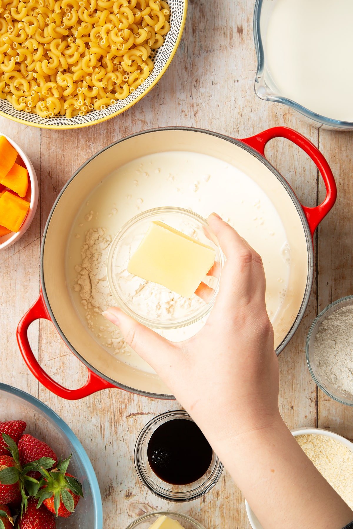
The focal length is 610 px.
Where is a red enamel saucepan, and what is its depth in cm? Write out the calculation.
Position in the image: (101, 169)
Endpoints: (19, 343), (318, 150)
Size in pixels = √((318 - 19)² + (343 - 150)²) = 356 px
Actual size ≈ 32.1 cm
Depth = focal length · actual size / size in pixels = 610 · 32.1 / 356 = 55.0 cm
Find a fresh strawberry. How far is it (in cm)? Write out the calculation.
Position in the image: (60, 490)
Endpoints: (59, 461), (62, 517)
Size in pixels = √((62 - 59)² + (517 - 461)²) = 56 px
Actual size ≈ 4.9 cm
Depth = focal length · actual size / size in pixels = 610 · 4.9 / 56 = 53.4 cm
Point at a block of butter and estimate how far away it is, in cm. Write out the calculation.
Position in the image: (172, 259)
Endpoints: (137, 249), (208, 270)
Size in pixels = √((208 - 137)² + (270 - 249)²) = 74 px
Actual size ≈ 6.2 cm
Depth = focal length · actual size / size in pixels = 610 · 6.2 / 74 = 51.1 cm
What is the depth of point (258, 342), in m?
0.456
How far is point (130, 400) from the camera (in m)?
0.587
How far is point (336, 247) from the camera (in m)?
0.587
